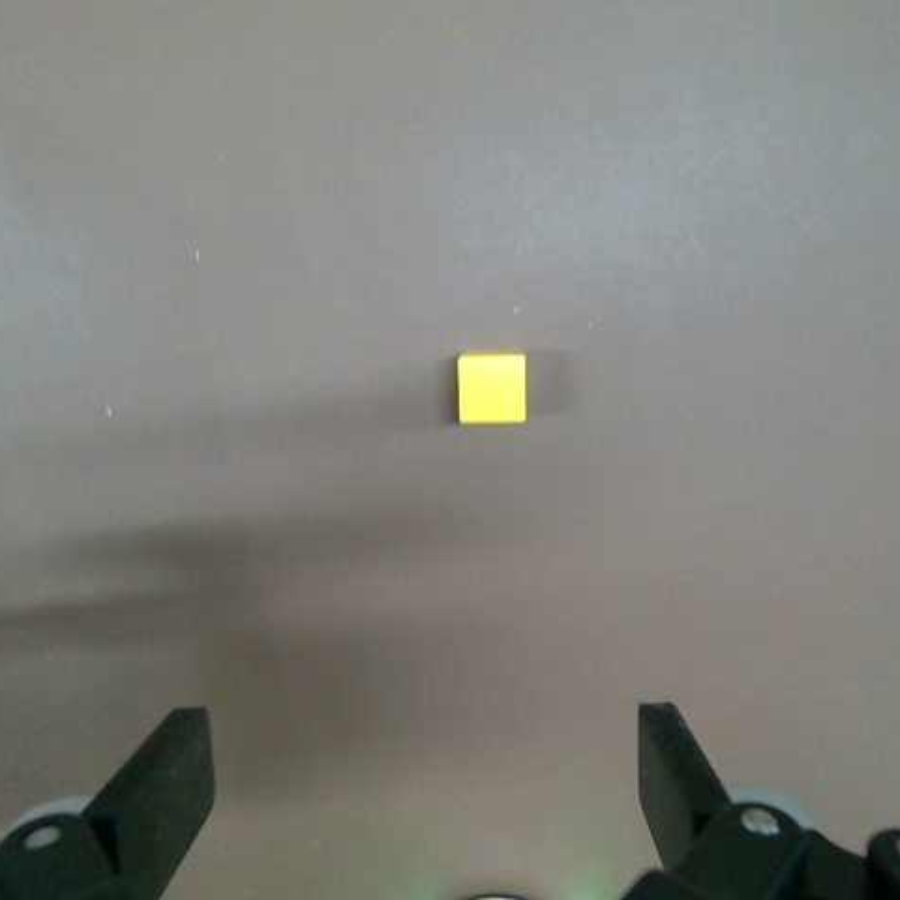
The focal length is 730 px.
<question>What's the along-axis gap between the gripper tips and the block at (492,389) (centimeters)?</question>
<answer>38.3 cm</answer>
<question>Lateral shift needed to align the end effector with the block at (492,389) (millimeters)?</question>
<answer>28 mm right</answer>
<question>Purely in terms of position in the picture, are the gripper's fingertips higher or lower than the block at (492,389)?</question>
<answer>lower</answer>
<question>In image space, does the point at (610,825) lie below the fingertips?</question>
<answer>yes</answer>
